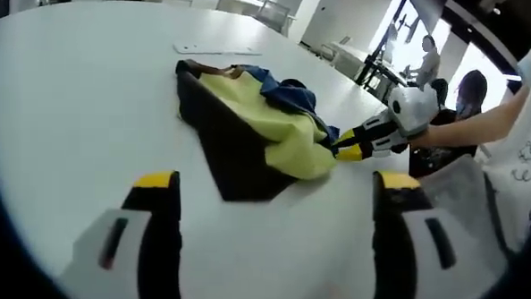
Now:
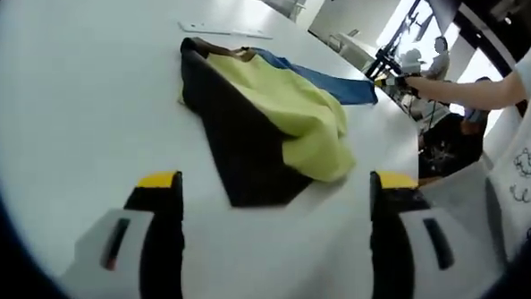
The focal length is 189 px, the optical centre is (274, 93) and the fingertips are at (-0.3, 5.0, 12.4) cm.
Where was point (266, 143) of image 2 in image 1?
[252, 149]
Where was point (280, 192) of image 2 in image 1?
[266, 190]
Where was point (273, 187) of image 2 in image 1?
[260, 185]
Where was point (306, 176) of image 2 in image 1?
[288, 175]
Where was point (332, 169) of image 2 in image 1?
[309, 168]
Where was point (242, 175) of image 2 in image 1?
[232, 176]
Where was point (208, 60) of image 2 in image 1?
[200, 79]
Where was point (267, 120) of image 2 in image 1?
[251, 129]
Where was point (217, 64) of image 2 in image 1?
[208, 83]
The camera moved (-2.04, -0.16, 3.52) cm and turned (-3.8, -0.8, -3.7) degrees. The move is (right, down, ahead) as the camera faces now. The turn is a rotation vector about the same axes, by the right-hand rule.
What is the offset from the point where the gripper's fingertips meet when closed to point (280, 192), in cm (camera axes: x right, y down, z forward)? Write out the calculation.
Same point in image 1: (266, 190)
Lens distortion: too large to triangulate
Depth by eye ~ 16.9 cm
Right of the camera ~ 0.6 cm
Down from the camera ~ 9.8 cm
From the fingertips = (right, down, depth) - fingertips = (0.6, 9.8, 16.9) - (-0.3, 5.0, 12.4) = (0.9, 4.8, 4.5) cm
Is that point where the fingertips would close? no
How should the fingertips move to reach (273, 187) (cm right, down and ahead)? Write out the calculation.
Same point in image 1: (260, 185)
Lens distortion: small
With the camera's turn undone = (260, 185) rotated by (3.8, 0.8, 3.7) degrees = (258, 169)
Disparity in y = 169 - 187 = -18 px
Pixels from centre = 169 - 93 = 76 px
Depth = (focal length * move down - pixels from centre * move ahead) / disparity = (189 * (-0.16) - 76 * 3.52) / (-18) = (-30.24 - 267.52) / (-18) = -297.76 / (-18) = 16.5 cm
Right of the camera ~ -0.1 cm
Down from the camera ~ 8.9 cm
From the fingertips = (right, down, depth) - fingertips = (-0.1, 8.9, 16.5) - (-0.3, 5.0, 12.4) = (0.2, 3.9, 4.1) cm
Is that point where the fingertips would close? no
